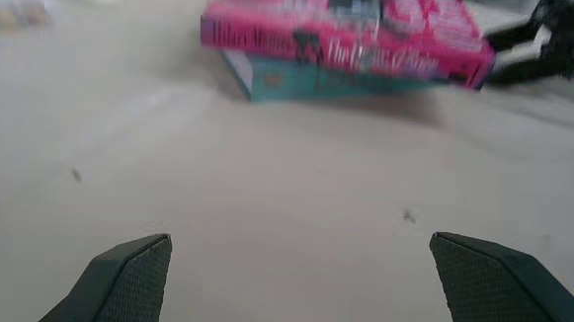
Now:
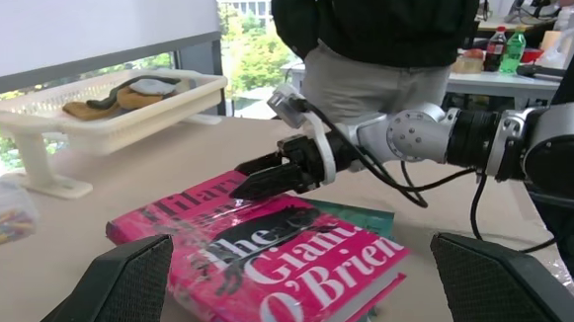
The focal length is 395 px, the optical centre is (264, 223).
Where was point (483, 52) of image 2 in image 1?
out of view
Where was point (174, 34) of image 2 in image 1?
out of view
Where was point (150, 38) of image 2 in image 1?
out of view
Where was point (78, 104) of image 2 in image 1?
out of view
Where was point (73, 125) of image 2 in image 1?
out of view
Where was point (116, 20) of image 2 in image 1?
out of view
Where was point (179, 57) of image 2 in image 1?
out of view
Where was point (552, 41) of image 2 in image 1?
out of view
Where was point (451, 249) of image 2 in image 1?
on the gripper
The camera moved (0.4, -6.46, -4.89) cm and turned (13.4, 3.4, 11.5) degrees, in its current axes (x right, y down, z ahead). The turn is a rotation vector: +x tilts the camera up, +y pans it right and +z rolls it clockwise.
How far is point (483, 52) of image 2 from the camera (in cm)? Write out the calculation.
In image 1: out of view, so can't triangulate
Depth by eye ≈ 125.3 cm
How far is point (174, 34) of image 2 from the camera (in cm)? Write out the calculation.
In image 1: out of view, so can't triangulate
Depth by eye ≈ 111.0 cm
